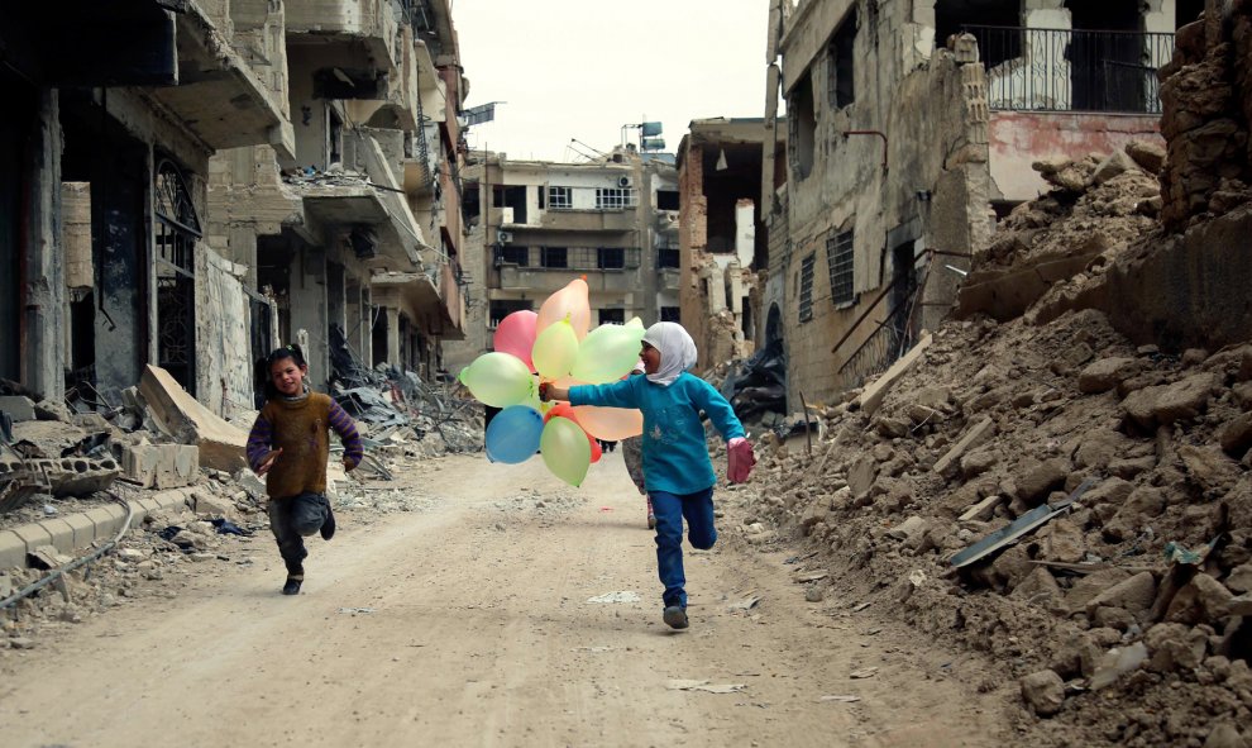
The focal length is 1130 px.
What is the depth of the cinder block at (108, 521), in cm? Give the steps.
Opposite edges: (89, 519), (125, 509)
Physical size ≈ 27.6 cm
Size in pixels = √((125 - 89)² + (519 - 509)²) = 37 px
Distance = focal length × physical size / size in pixels = 1130 × 27.6 / 37 = 842.9 cm
